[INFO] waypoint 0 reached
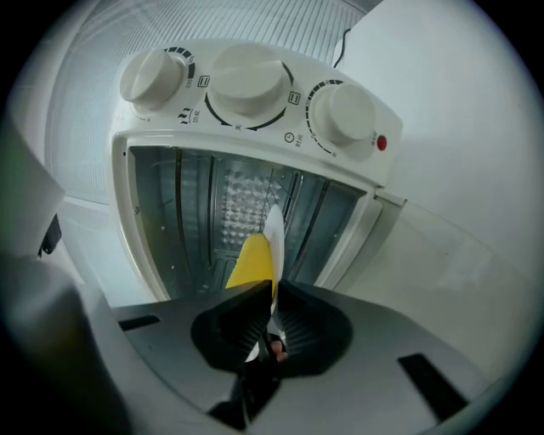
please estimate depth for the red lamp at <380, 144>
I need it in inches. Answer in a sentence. I'd estimate 3.1 in.
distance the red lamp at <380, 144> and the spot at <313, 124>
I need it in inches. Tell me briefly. Around 2.5 in.
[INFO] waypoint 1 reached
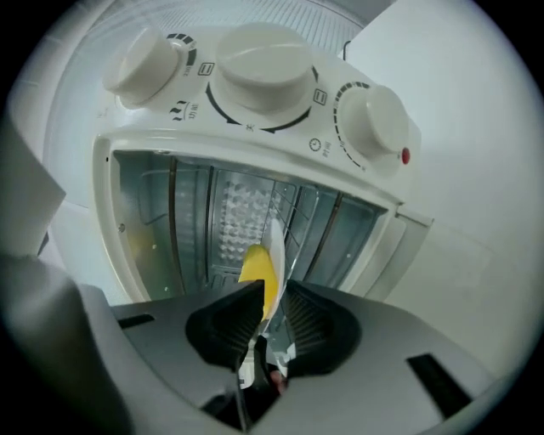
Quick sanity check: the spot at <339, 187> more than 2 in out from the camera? yep
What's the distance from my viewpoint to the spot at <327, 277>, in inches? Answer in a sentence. It's 6.2 in away.
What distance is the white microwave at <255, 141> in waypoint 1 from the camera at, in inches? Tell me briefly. 2.1 in or so.
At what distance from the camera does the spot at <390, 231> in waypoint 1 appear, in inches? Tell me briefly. 3.5 in or so.
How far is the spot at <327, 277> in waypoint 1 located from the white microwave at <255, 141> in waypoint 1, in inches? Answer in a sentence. It comes to 6.9 in.
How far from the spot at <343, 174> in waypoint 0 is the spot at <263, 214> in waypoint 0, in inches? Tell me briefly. Best guess: 11.7 in.
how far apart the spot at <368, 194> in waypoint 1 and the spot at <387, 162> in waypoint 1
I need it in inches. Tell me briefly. Close to 1.0 in.
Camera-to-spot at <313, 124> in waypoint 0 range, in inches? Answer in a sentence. I'd estimate 2.8 in.
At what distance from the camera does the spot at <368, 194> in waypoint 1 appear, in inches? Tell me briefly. Approximately 3.1 in.
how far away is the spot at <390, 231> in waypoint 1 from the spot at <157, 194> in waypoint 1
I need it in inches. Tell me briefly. Somewhere around 9.0 in.
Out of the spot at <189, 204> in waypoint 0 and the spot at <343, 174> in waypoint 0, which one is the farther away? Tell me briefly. Farther: the spot at <189, 204> in waypoint 0
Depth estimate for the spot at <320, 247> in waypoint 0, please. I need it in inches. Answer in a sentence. I'd estimate 7.1 in.
